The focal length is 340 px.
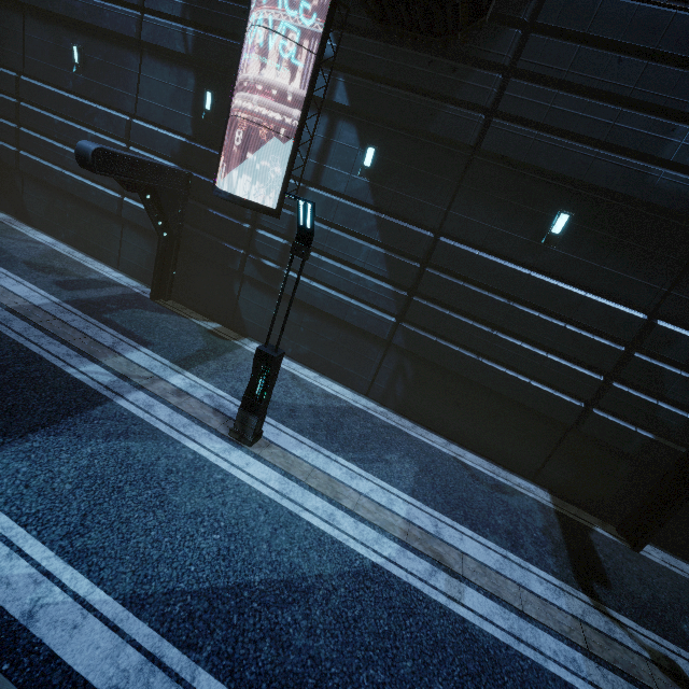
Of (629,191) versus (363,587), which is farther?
(629,191)

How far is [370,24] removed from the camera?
30.8ft

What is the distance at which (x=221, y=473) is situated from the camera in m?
7.24

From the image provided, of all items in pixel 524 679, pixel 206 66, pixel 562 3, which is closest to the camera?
pixel 524 679

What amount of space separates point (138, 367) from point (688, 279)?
1445cm

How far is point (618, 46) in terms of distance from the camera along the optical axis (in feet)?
26.1

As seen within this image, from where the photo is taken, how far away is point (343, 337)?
12141mm

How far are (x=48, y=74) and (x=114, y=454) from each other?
53.2 ft

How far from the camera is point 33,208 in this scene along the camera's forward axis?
51.5 ft

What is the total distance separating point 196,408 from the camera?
8.73 m

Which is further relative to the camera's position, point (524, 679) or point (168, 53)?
point (168, 53)

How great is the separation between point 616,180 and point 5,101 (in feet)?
74.0

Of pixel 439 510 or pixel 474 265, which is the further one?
pixel 474 265

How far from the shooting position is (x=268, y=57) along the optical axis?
1049 centimetres

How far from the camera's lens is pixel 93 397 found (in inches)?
310

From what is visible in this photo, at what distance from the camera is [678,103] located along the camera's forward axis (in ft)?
25.6

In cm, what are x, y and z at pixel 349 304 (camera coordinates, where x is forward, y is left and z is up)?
(1155, -16, 135)

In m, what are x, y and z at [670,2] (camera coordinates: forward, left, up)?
(7.77, -7.34, 7.70)

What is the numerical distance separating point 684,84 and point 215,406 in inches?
526

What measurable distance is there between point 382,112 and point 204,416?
9648 mm

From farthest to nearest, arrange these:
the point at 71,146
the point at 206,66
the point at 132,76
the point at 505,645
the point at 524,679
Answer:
the point at 71,146 → the point at 132,76 → the point at 206,66 → the point at 505,645 → the point at 524,679

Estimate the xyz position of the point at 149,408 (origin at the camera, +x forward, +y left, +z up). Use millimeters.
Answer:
(8188, 4644, -1522)

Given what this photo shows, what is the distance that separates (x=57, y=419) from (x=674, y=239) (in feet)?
48.3
